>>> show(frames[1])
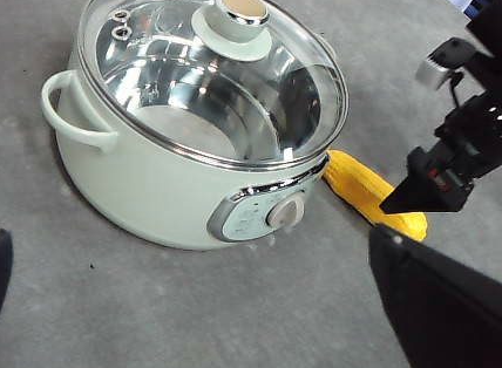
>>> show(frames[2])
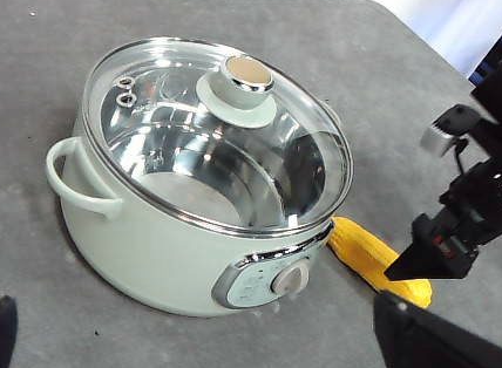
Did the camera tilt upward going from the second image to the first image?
No
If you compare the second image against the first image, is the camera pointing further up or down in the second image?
Up
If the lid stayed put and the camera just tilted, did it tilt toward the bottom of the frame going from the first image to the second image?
No
